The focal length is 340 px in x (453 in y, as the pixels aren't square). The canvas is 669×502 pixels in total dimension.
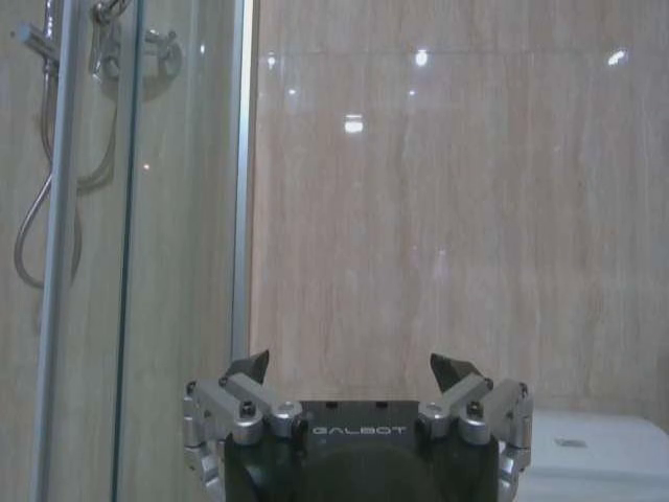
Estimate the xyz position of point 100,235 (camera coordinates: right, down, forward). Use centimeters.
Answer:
(-26.4, -2.2, 37.6)

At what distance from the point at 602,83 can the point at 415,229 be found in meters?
0.493

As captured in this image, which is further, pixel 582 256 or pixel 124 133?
pixel 582 256

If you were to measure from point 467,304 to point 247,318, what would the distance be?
0.475 meters

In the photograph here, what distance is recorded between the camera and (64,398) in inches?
13.49

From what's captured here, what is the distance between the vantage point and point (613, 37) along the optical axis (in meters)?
0.757

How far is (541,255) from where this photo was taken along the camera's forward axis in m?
0.711

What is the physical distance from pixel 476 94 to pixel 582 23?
0.279 m

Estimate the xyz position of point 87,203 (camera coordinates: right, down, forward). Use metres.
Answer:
(-0.272, -0.048, 0.366)

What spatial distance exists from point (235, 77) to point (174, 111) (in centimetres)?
27.6

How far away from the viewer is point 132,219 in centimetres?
40.8

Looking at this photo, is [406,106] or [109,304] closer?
[109,304]

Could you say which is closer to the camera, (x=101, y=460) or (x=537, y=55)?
(x=101, y=460)

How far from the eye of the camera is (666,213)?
27.32 inches

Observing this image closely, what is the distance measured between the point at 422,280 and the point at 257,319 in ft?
1.199

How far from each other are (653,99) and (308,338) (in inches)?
33.57

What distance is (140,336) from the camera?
0.438m

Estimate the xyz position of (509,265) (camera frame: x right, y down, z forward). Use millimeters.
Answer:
(369, 6, 715)

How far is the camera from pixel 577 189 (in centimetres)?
72.1

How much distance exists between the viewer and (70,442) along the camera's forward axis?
347 mm

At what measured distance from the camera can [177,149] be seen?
0.524m
